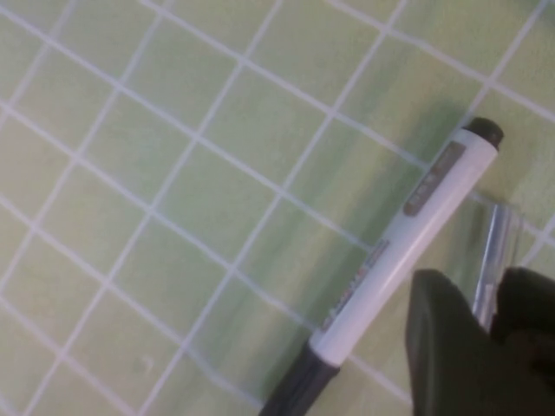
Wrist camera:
does the black cap at <300, 379> exceed 4 inches in distance from the camera
(Y/N)
Answer: Y
Give me the range from the camera to the spot at pixel <51, 221>.
Answer: Approx. 10.3 inches
How far do you reckon the spot at pixel <321, 390> is from the spot at pixel <379, 331>?
Answer: Approx. 1.3 inches
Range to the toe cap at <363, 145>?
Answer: Not visible
